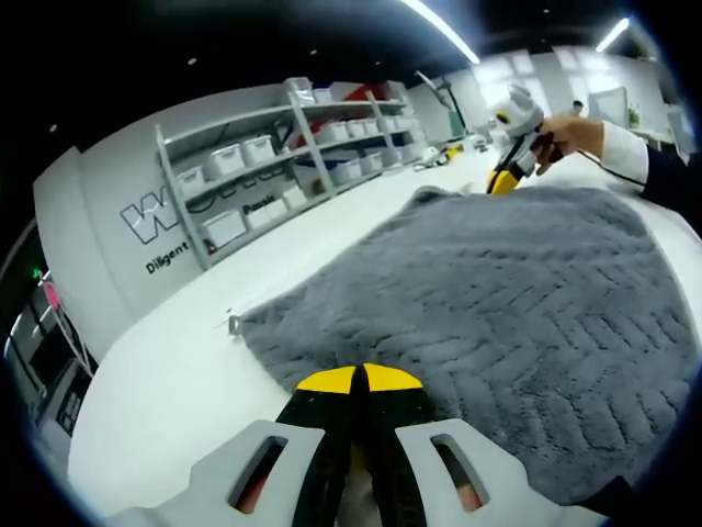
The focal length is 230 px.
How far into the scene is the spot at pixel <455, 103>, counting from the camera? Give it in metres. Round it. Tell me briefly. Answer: That's 1.6 m.
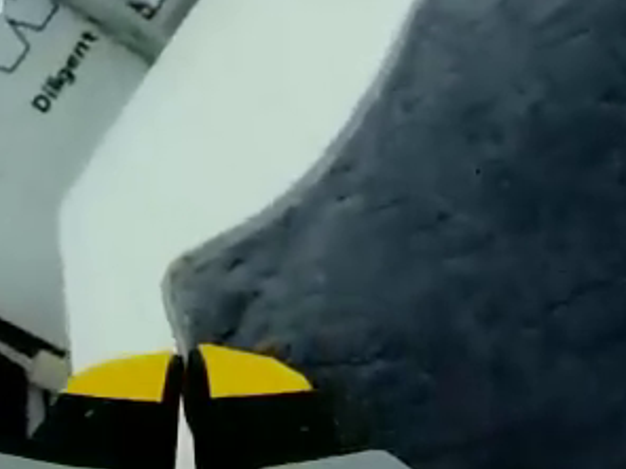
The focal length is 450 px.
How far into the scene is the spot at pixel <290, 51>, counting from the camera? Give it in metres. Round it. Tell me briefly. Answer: That's 0.4 m.
